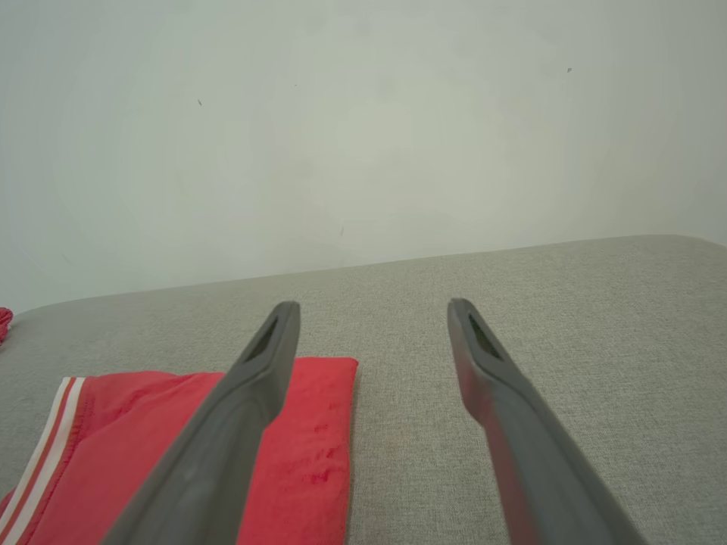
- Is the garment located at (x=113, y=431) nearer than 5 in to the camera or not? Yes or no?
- no
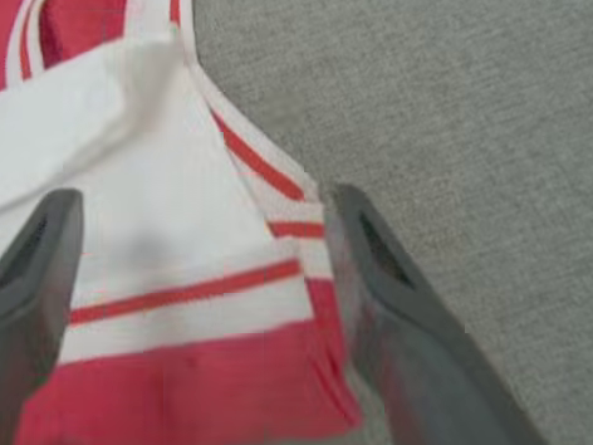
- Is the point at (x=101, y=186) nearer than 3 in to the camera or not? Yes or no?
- no
